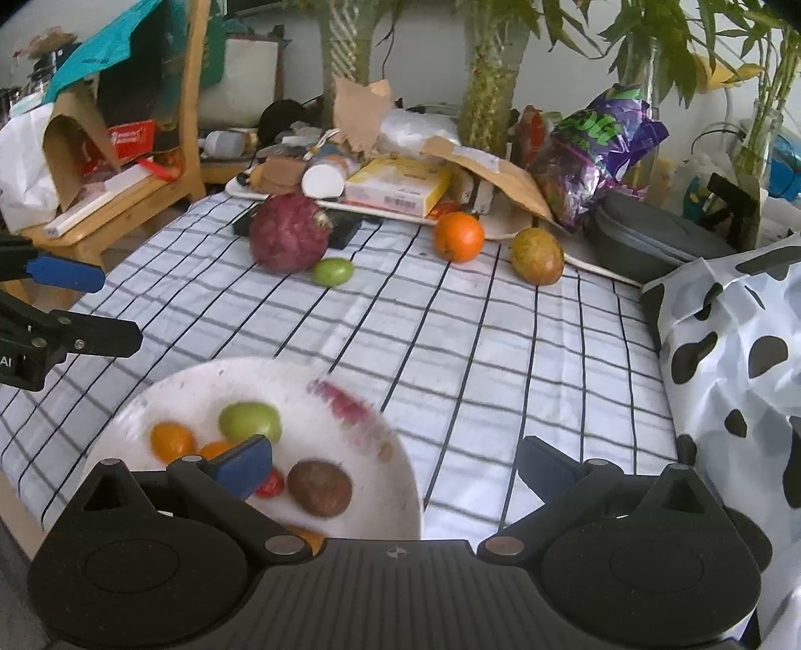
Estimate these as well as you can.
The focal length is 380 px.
Swiping on a touchscreen showing this image from the mango straight over to the small green fruit at (x=333, y=271), would the swipe go right or left? Left.
From the camera's view, does putting your hand on the left side of the mango and pushing move the mango toward the dark red dragon fruit at (x=288, y=233)? No.
Held up as a printed transparency and seen from its reverse side, which side of the small orange fruit at (x=171, y=441) would the small green fruit at (x=333, y=271) be on, left or right? Left.
To find the white bowl at (x=190, y=385) in a copy of this photo rotated 180 degrees, should you look on the left or right? Right.
